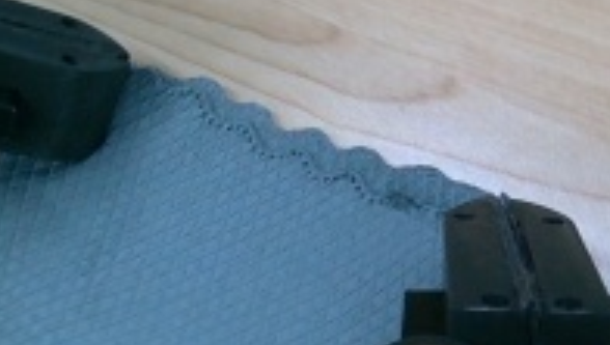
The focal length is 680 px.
1. When you look at this picture and think about how far things are from the camera, which would you say is nearer, the spot at pixel (605, 76) or the spot at pixel (483, 1)?
spot at pixel (605, 76)
2. Please report the distance between the lens and the spot at pixel (132, 91). [metres] Number only.
0.151
3. Along the camera's optical axis, how much farther is the spot at pixel (315, 110) than the spot at pixel (253, 253)? [metres] Number only.
0.033
4. Please tell me the depth of the spot at pixel (98, 97) as seen from the camera. [metres] Number only.
0.145
5. Does the gap between the lens and the spot at pixel (387, 132) exceed 0.3 m? (Y/N)
N
